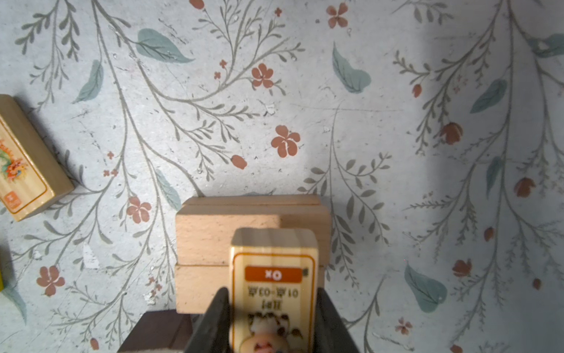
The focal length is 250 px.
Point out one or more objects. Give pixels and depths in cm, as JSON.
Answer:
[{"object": "tan planks", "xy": [215, 236], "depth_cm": 12.0}, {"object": "Ox block", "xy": [273, 277], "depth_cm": 8.0}]

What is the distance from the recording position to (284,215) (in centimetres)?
11.9

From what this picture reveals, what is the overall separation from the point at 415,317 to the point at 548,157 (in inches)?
4.56

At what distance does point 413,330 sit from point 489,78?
5.78 inches

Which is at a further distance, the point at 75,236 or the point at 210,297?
the point at 75,236

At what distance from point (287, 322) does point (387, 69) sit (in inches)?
4.92

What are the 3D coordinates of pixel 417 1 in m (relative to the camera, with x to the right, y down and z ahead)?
(0.072, -0.087, 0.128)

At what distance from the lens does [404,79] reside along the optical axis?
0.136m

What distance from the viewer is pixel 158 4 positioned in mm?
125

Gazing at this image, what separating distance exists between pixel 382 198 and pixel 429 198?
2.8 centimetres

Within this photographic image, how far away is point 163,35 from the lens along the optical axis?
0.128m

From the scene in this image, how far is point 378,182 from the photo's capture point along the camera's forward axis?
14.6 centimetres

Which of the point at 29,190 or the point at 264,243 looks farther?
the point at 29,190

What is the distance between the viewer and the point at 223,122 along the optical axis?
13.8 cm

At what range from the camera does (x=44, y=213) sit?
0.481 feet

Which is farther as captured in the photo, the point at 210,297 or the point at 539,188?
the point at 539,188

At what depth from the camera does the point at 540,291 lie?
0.529 ft

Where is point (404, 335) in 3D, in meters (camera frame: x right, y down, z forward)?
(0.078, 0.094, 0.166)
